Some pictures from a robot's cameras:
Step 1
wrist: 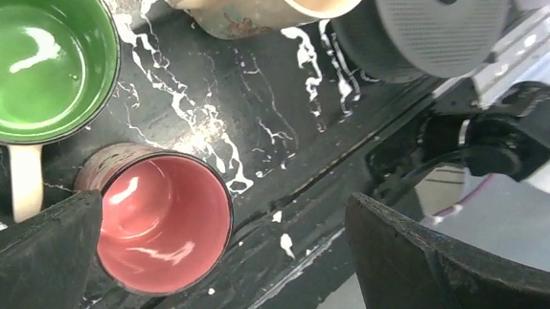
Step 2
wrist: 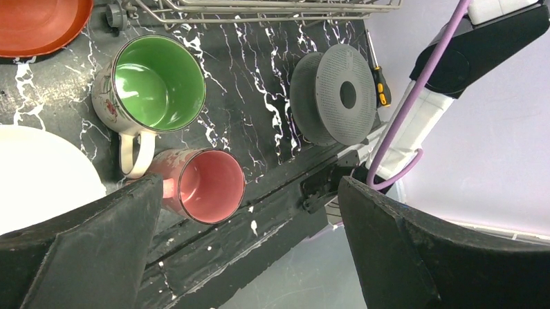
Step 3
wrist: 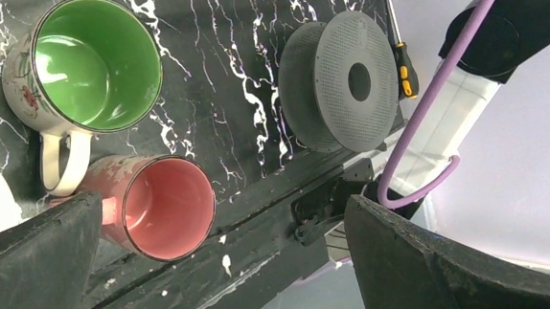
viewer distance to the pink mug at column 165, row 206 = 40.6 centimeters.
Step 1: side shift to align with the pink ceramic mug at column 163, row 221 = Left: 5.1 centimeters.
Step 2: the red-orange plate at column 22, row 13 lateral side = Left.
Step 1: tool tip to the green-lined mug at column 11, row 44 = 22.7 centimeters.
